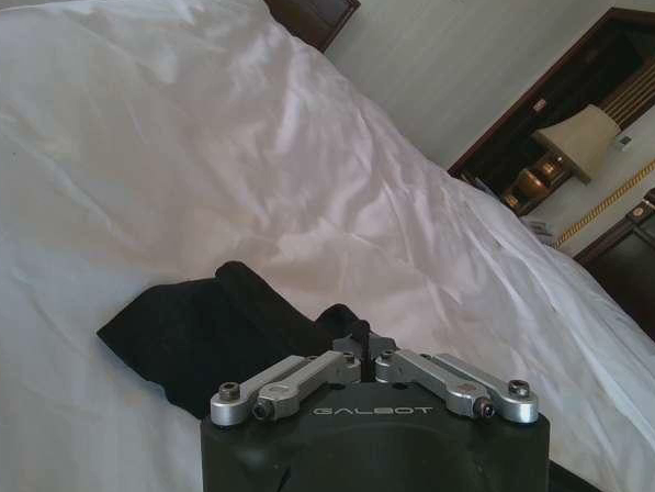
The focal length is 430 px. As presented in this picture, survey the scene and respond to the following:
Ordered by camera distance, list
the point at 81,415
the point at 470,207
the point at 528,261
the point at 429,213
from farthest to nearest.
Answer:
the point at 470,207
the point at 528,261
the point at 429,213
the point at 81,415

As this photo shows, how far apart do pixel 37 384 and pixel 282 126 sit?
1.644 feet

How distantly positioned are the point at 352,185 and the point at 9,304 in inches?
20.40

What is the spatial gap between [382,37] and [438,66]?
1.655ft

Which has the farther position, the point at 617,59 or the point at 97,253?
the point at 617,59

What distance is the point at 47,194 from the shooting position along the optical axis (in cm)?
21.4

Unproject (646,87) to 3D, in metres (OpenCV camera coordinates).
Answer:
(1.910, -0.949, 2.531)

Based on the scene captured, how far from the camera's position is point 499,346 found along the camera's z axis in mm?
588

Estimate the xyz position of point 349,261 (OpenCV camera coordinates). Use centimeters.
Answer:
(2.2, 1.6, 43.7)

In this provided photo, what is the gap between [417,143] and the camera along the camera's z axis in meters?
3.724

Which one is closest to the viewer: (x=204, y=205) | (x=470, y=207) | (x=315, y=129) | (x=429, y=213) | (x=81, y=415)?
(x=81, y=415)

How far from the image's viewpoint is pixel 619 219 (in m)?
2.245

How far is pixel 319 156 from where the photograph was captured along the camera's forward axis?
2.087 ft

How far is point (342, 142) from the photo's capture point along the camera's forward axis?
2.504 feet

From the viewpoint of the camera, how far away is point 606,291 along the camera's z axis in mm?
2075

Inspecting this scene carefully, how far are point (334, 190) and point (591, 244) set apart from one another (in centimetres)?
214.1

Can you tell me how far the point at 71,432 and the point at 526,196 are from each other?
2.797 m

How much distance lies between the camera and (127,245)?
243 millimetres

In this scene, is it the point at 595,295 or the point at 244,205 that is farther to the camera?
the point at 595,295

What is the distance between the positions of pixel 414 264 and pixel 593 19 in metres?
3.739

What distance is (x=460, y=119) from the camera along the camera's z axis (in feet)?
11.897

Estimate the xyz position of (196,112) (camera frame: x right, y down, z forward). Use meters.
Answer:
(-0.129, -0.132, 0.431)

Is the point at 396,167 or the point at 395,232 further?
the point at 396,167
